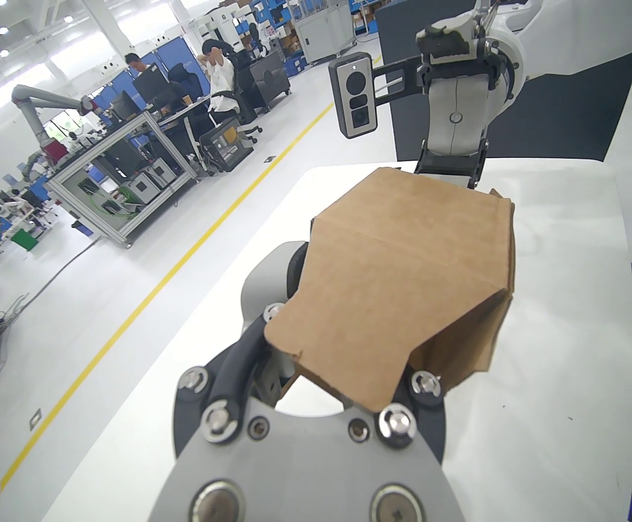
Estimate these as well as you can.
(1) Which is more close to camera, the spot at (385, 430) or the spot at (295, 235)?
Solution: The spot at (385, 430).
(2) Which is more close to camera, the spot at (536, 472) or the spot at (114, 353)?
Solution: The spot at (536, 472).
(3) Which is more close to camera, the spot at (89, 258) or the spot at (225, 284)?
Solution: The spot at (225, 284).
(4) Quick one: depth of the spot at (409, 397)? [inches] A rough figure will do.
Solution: About 3 in.
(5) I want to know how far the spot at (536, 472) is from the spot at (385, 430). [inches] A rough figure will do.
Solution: About 10 in.
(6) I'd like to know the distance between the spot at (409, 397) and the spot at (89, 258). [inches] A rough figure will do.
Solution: About 151 in.
